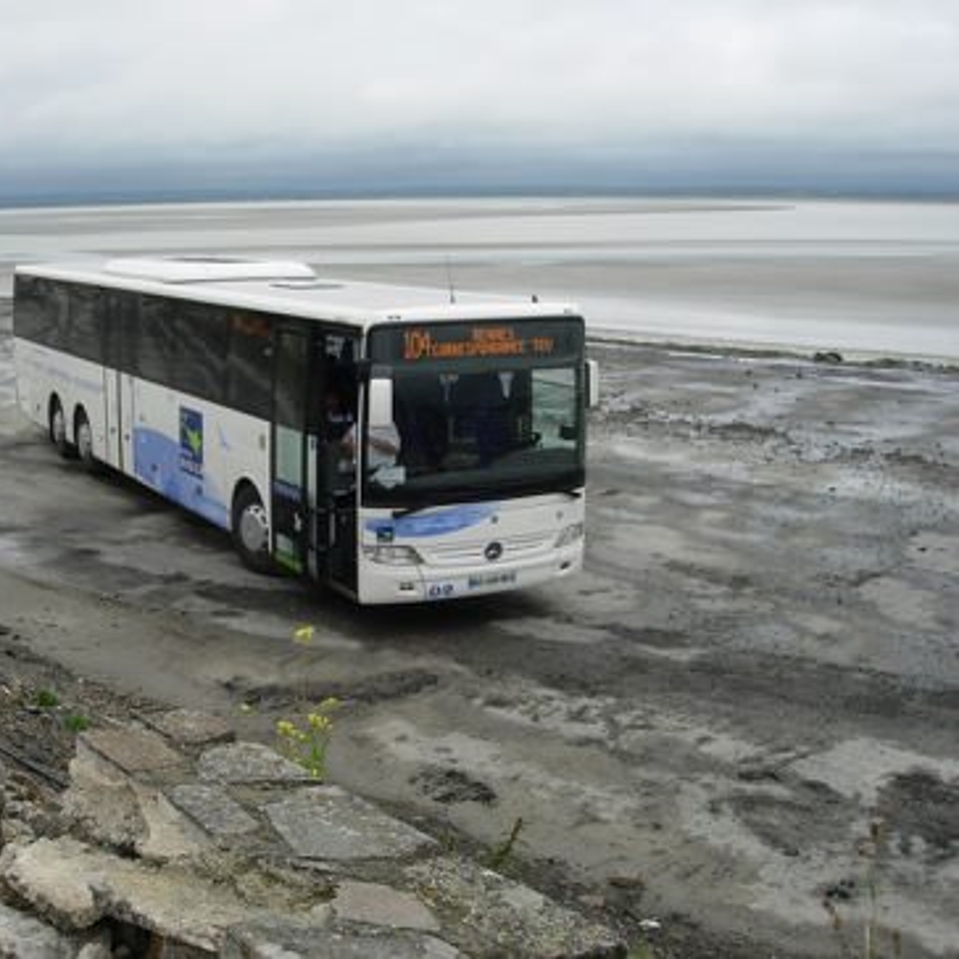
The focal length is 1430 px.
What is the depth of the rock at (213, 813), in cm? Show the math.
Edges: (183, 784), (245, 837)
Physical span ≈ 33.3 cm
Apparent span = √((245 - 183)² + (837 - 784)²) = 82 px
Distance = focal length × physical span / apparent span = 1430 × 33.3 / 82 = 580.7 cm
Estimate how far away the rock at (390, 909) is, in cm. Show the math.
Edges: (329, 903), (437, 920)
Physical span ≈ 38.7 cm
Apparent span = √((437 - 329)² + (920 - 903)²) = 109 px
Distance = focal length × physical span / apparent span = 1430 × 38.7 / 109 = 507.7 cm
